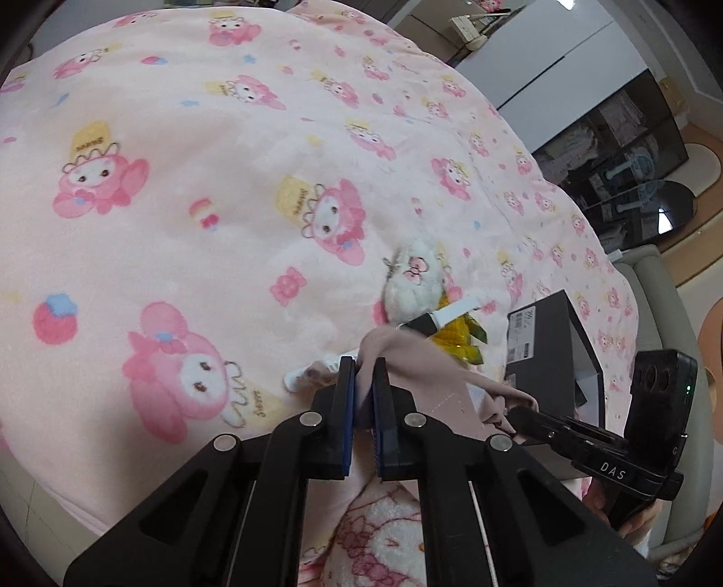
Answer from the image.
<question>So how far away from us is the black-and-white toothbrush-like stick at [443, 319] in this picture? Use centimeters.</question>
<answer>26.7</answer>
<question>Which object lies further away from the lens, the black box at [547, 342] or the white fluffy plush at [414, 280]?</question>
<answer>black box</answer>
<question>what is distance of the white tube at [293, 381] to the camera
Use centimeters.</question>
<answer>18.1</answer>
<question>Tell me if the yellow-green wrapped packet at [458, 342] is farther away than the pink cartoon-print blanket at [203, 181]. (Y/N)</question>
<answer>Y.</answer>
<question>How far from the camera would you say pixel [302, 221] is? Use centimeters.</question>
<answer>23.4</answer>
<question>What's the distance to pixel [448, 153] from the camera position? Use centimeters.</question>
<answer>43.2</answer>
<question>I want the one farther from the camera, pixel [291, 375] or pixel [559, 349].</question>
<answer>pixel [559, 349]</answer>
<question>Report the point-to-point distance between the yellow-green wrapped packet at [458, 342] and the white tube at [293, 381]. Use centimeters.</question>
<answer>18.2</answer>
